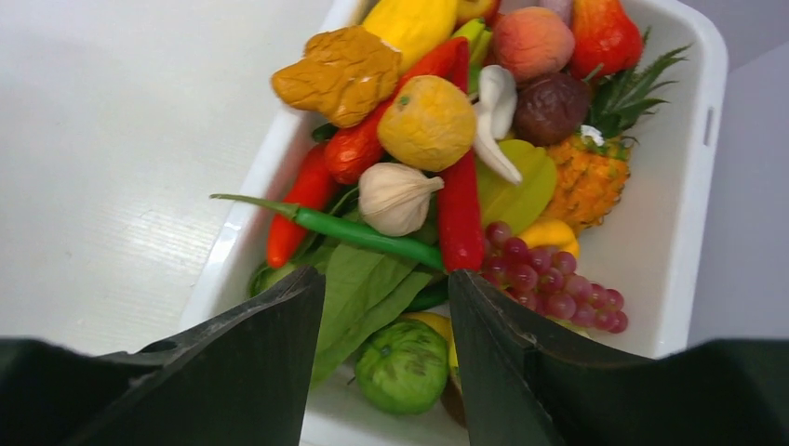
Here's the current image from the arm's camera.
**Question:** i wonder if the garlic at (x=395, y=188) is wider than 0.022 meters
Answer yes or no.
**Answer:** yes

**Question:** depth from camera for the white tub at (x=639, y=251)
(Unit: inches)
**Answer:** 13 inches

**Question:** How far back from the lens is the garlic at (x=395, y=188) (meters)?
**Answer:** 0.24 meters

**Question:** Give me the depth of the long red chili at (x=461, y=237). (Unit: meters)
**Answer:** 0.26 meters

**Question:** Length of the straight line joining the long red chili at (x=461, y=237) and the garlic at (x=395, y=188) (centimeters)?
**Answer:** 6 centimeters

